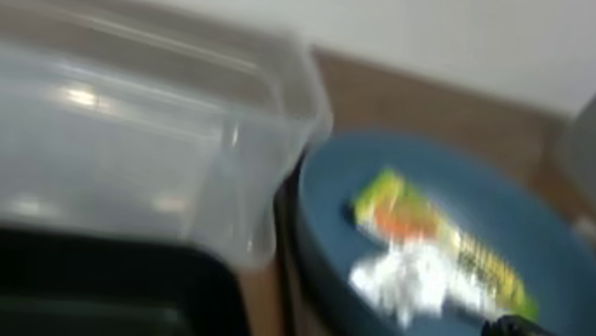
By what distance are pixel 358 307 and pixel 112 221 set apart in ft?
0.45

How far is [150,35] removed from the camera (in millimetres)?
351

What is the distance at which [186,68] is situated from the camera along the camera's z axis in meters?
0.37

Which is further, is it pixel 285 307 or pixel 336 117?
pixel 336 117

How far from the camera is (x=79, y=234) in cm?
24.6

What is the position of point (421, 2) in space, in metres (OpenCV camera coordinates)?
(0.126, -0.173, 0.610)

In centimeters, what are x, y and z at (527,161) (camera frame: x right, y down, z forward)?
(22.1, -0.8, 59.5)

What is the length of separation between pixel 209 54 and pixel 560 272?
10.34 inches

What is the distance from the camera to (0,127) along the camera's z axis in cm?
24.8

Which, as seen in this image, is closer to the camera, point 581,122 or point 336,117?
point 336,117

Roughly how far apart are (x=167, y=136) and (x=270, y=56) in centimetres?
12.1

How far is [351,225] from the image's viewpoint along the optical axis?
0.39 m

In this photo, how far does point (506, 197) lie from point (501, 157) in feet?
0.56

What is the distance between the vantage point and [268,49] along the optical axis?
1.177 ft

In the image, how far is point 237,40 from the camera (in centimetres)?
36.1

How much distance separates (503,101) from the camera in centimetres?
70.0

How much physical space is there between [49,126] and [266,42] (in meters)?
0.16

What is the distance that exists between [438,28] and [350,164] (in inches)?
11.85

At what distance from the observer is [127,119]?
0.827ft

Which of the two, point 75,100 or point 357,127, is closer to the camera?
point 75,100

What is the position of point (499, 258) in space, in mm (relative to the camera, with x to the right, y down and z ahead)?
(133, 61, 408)

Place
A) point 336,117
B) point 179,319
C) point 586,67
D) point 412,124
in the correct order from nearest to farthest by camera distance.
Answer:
point 179,319, point 336,117, point 412,124, point 586,67

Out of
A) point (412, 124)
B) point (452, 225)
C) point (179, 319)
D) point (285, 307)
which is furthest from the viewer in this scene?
point (412, 124)
